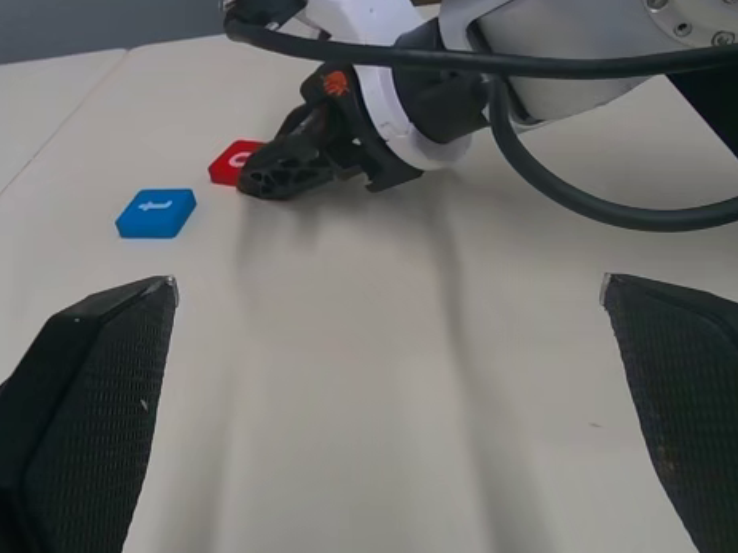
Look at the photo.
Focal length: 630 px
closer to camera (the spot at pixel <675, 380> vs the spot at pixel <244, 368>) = spot at pixel <675, 380>
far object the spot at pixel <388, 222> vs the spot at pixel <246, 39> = spot at pixel <388, 222>
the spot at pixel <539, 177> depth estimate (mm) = 195
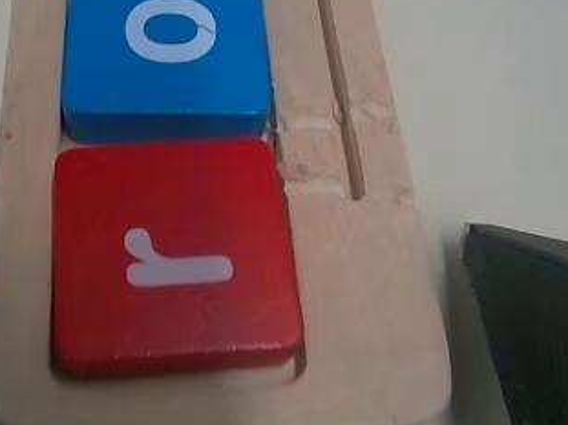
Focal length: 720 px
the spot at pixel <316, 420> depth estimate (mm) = 90
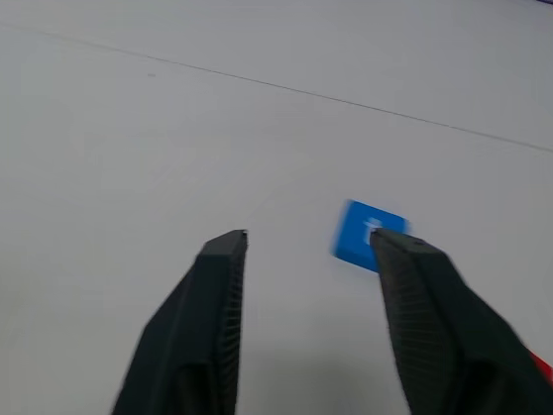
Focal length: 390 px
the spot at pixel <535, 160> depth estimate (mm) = 250
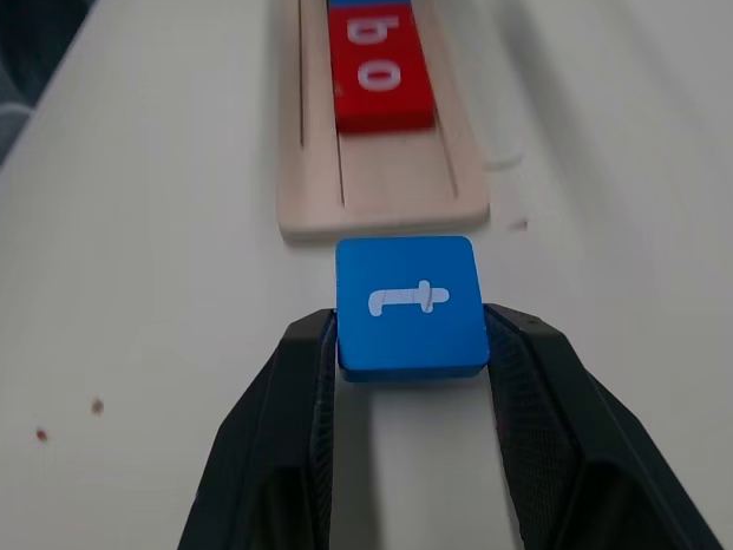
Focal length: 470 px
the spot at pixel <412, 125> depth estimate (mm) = 149
